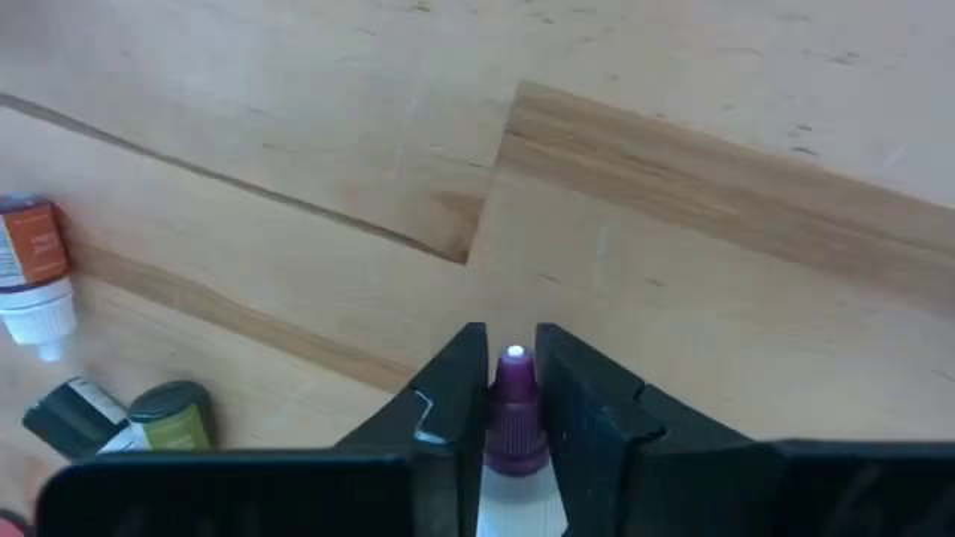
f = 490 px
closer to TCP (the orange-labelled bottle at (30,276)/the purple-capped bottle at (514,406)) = the purple-capped bottle
